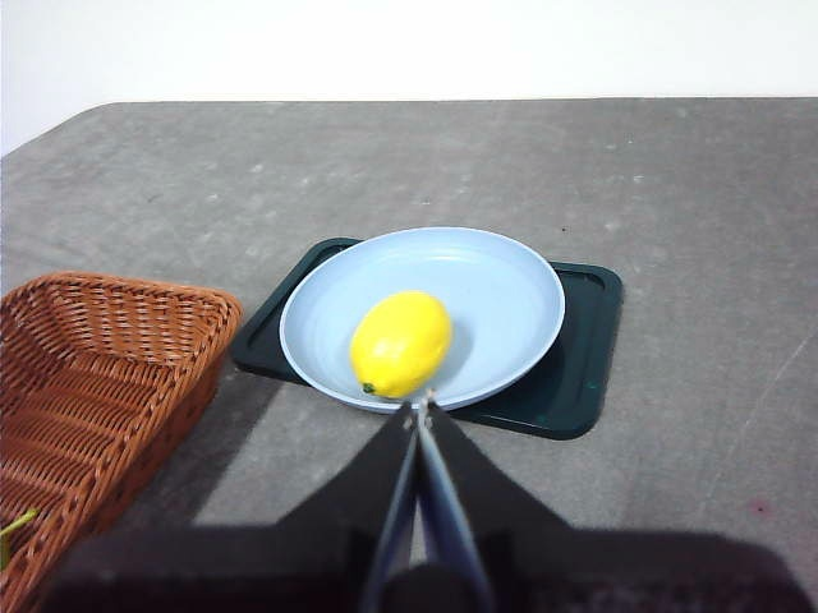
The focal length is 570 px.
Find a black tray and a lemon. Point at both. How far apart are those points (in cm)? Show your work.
Black tray: pixel (555, 402), depth ≈ 35.3 cm
Lemon: pixel (401, 339), depth ≈ 34.4 cm
Gap in the image plane ≈ 10.2 cm
Depth gap = 35.3 - 34.4 = 0.9 cm
Total distance = √(gap in the image plane² + depth gap²) = √(10.2² + 0.9²) = 10.2 cm
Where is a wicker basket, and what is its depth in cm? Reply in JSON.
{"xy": [111, 358], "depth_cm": 43.5}
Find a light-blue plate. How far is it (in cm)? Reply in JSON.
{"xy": [501, 294], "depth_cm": 42.7}
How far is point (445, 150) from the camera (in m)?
0.650
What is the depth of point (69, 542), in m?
0.263
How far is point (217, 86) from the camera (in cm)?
86.4
